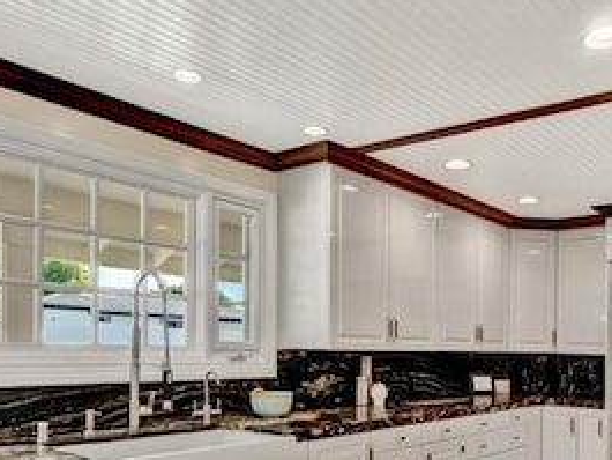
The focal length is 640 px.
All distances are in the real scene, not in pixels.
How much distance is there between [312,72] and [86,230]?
1227 millimetres

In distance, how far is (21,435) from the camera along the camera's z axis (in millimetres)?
2532

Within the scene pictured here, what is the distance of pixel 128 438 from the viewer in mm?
2539

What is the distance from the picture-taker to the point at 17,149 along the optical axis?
282cm

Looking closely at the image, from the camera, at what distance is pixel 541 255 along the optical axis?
500 cm

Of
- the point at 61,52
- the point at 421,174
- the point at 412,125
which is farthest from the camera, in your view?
the point at 421,174

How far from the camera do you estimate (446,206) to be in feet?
14.5

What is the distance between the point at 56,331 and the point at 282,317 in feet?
4.00

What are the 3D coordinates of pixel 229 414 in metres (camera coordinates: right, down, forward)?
(-0.38, 0.95, 3.21)

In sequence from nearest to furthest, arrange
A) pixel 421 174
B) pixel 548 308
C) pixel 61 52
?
pixel 61 52 < pixel 421 174 < pixel 548 308

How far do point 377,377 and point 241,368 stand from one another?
3.87 ft

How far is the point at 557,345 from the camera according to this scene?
482 centimetres

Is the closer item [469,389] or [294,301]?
[294,301]

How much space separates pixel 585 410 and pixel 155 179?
10.7 ft

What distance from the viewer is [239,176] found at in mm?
3589

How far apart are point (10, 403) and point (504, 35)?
2316 millimetres

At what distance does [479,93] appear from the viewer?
2723 mm

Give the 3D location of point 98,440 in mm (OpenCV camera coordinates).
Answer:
(-774, 806, 2437)

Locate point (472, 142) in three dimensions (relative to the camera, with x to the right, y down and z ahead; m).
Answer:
(0.88, -0.44, 3.32)

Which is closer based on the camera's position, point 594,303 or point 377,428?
point 377,428

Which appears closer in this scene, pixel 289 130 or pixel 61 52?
pixel 61 52

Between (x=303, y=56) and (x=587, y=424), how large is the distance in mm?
3328

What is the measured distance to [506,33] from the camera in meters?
2.22
